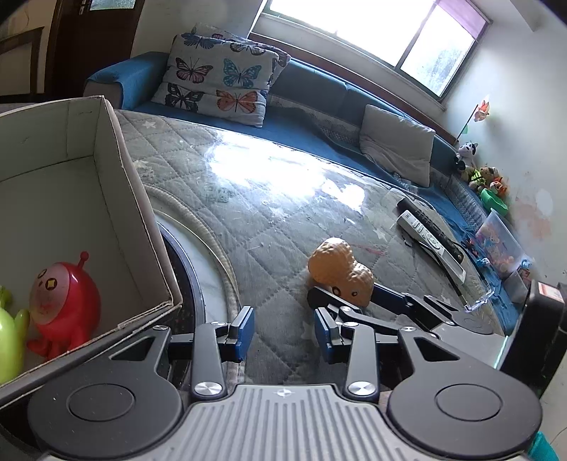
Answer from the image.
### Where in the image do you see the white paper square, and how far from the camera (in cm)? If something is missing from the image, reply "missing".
missing

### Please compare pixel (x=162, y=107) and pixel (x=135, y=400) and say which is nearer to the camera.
pixel (x=135, y=400)

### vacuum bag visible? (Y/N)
N

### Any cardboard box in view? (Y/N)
Y

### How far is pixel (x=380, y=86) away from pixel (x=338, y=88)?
70 centimeters

